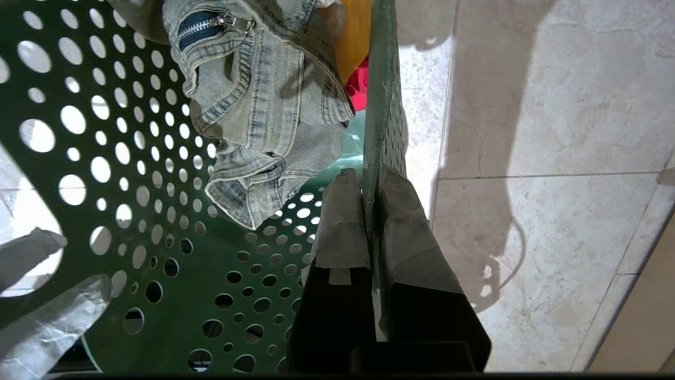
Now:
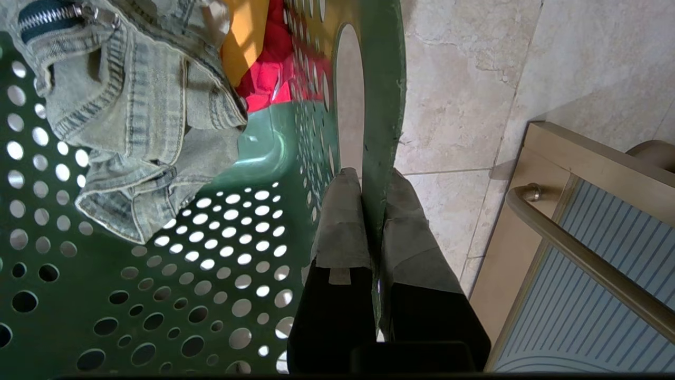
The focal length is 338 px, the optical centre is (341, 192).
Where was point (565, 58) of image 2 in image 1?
out of view
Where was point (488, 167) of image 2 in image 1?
[656, 170]
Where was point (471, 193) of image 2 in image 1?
[630, 199]
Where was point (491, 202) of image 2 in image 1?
[655, 211]
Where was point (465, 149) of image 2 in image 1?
[628, 149]
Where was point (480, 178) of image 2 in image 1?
[644, 183]
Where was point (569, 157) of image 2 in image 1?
out of view
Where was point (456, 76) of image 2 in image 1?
[628, 67]
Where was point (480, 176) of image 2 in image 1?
[644, 180]
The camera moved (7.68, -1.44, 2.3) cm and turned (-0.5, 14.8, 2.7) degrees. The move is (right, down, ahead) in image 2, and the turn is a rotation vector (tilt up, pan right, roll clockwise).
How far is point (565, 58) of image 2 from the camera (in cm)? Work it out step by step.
In image 1: out of view, so can't triangulate
Depth ≈ 53.3 cm
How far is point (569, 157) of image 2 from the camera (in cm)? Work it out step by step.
In image 1: out of view, so can't triangulate
Depth ≈ 49.7 cm
